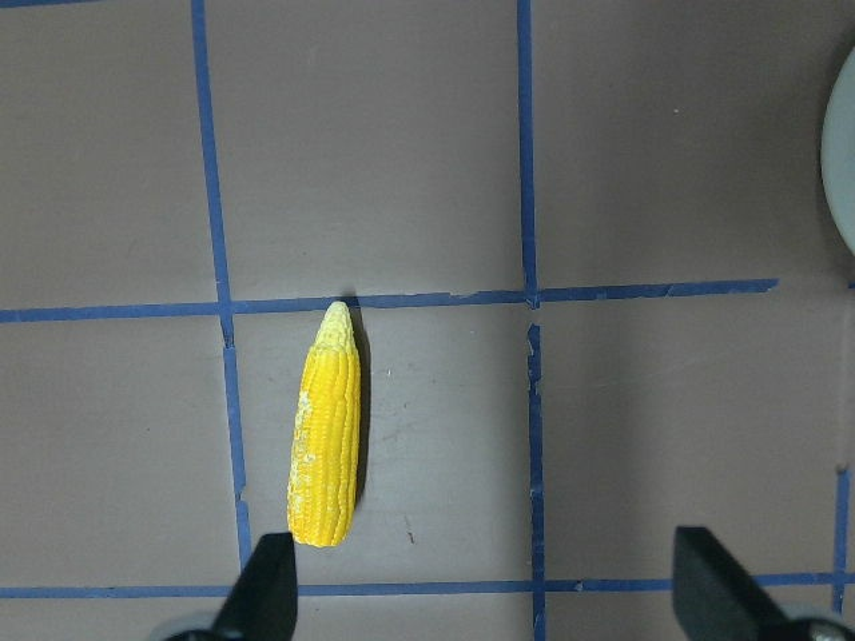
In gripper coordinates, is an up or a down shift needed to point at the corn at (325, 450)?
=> down
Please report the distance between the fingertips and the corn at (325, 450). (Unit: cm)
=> about 30.4 centimetres
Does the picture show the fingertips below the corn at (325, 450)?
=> yes
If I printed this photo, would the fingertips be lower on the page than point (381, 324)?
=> yes
